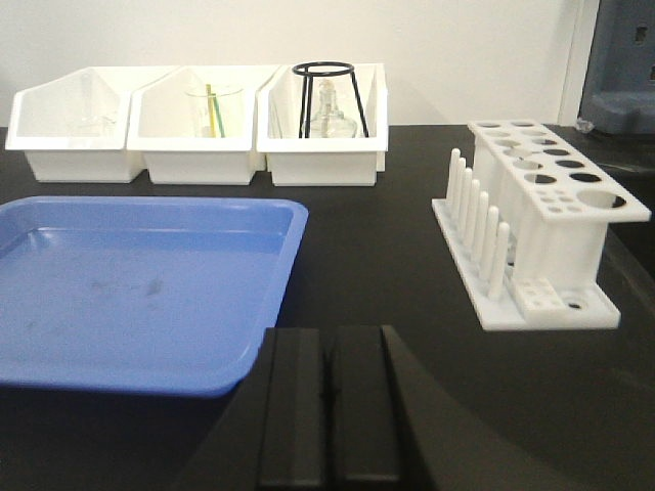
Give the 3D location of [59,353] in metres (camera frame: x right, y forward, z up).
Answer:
(-0.195, 0.372, -0.089)

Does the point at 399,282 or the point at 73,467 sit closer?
the point at 73,467

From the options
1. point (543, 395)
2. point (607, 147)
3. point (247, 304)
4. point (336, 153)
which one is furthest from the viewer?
point (607, 147)

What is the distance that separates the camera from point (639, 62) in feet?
2.501

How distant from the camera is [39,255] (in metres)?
0.508

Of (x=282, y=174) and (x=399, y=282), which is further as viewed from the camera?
(x=282, y=174)

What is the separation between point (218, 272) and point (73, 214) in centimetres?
19.5

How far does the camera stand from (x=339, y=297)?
1.394 feet

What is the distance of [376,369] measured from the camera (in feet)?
0.321

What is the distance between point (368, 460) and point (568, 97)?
2.831 feet

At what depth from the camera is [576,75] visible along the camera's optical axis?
31.32 inches

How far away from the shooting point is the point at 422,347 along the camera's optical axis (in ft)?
1.206

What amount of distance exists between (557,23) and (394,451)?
849mm

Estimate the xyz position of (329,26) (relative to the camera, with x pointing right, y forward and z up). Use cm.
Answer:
(0.3, 80.6, 32.5)

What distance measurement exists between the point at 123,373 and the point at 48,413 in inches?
2.53

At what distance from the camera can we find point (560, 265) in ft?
1.303

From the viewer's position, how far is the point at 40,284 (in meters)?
0.457

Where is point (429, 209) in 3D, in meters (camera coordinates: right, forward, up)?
(0.114, 0.569, 0.024)

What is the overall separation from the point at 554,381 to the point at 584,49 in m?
0.628

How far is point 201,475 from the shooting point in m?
0.069

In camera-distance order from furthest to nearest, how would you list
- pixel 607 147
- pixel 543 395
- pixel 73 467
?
pixel 607 147 > pixel 543 395 > pixel 73 467

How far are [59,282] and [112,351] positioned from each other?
127mm

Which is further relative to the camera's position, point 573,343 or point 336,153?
point 336,153
